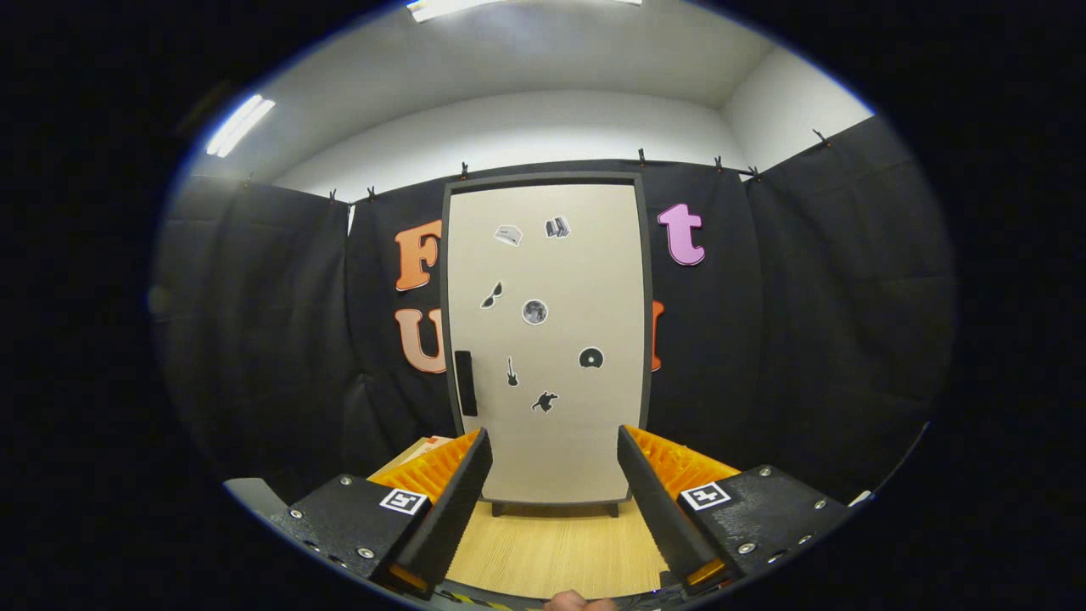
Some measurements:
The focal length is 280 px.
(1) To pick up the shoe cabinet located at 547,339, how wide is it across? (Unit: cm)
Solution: 36.3 centimetres.
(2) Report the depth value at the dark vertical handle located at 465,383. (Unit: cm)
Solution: 44.7 centimetres.
